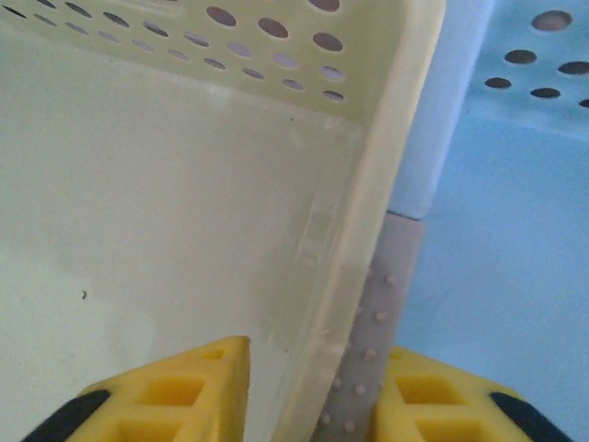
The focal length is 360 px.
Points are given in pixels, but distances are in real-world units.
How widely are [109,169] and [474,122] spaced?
0.505ft

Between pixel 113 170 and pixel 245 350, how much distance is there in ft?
0.375

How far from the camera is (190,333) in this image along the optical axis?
0.151 m

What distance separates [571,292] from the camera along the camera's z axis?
0.427 ft

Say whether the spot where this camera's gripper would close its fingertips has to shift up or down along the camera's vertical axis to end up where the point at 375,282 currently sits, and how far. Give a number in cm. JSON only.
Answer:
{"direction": "up", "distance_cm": 2.4}

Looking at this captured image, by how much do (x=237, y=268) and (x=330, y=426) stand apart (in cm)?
9.4

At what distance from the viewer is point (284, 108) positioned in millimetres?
148

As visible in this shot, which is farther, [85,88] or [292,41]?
[85,88]

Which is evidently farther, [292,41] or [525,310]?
[525,310]

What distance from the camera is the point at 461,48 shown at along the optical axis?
0.191ft

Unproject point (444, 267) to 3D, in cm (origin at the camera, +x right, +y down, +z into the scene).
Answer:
(5.6, 1.9, 13.7)

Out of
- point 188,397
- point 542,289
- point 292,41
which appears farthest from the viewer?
point 542,289

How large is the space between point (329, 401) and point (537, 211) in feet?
0.381

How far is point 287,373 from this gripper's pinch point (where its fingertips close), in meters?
0.056

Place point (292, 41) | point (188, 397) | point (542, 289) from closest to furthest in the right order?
point (188, 397) → point (292, 41) → point (542, 289)

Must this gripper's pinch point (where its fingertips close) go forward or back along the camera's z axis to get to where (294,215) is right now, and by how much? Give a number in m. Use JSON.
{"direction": "forward", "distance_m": 0.053}

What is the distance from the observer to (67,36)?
152mm

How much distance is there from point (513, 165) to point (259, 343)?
4.75 inches

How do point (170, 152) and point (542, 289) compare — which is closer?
point (542, 289)

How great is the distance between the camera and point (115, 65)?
16.0 centimetres

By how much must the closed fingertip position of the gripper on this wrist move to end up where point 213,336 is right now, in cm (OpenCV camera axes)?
(-3.6, 1.4, 5.6)

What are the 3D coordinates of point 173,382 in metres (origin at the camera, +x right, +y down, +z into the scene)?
(-0.025, 0.033, 0.071)

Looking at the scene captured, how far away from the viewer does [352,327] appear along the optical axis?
0.198 ft

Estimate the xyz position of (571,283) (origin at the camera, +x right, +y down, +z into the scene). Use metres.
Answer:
(0.100, 0.024, 0.130)

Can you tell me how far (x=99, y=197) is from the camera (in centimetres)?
15.9

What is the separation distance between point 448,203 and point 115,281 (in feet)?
0.468

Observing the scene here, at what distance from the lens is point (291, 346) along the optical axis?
0.144 m
